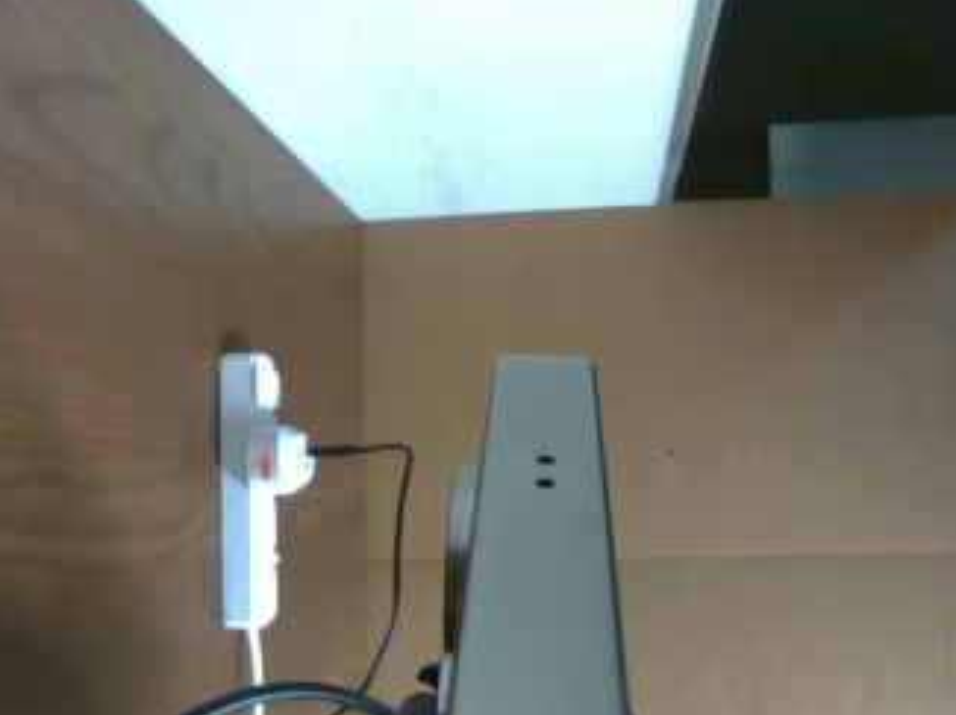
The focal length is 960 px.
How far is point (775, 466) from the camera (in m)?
1.072
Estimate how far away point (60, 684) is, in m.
0.497
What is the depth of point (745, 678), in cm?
106.2
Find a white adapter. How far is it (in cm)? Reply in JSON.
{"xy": [263, 448], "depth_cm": 70.6}
